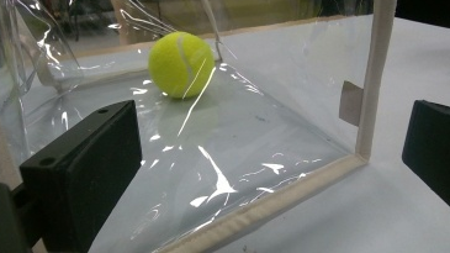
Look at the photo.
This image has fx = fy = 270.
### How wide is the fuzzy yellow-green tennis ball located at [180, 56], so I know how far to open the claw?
roughly 6.6 cm

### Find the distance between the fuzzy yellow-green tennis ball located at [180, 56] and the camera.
roughly 26.3 cm

